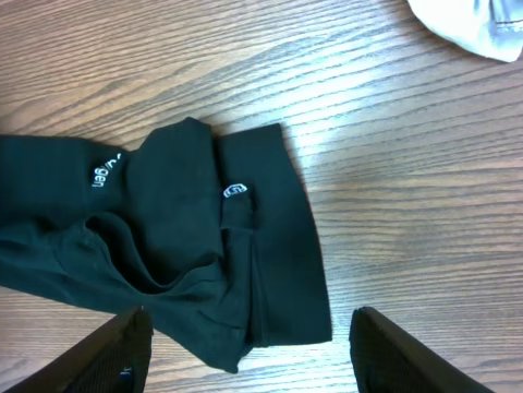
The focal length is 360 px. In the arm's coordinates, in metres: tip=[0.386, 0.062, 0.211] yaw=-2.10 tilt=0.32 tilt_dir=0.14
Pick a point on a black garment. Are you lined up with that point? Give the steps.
Black garment: at (84, 223)
Going straight down, the gripper lands at: (301, 194)
Error right in the picture ≈ -0.176 m
Error up in the picture ≈ -0.025 m
Picture right, in the arm's axes = (cos(yaw), sin(yaw)) = (cos(-2.10), sin(-2.10)) = (-0.505, -0.863)
Picture up, in the arm's axes = (-sin(yaw), cos(yaw)) = (0.863, -0.505)
Move = error right × picture right + error up × picture up = -0.176 × (-0.505, -0.863) + (-0.025) × (0.863, -0.505) = (0.067, 0.165) m
Goal = tip + move = (0.386, 0.062) + (0.067, 0.165) = (0.453, 0.227) m
Length of the move = √(0.067² + 0.165²) = 0.178 m
Lined up (within 0.02 m)? 0.178 ≥ 0.02, so no
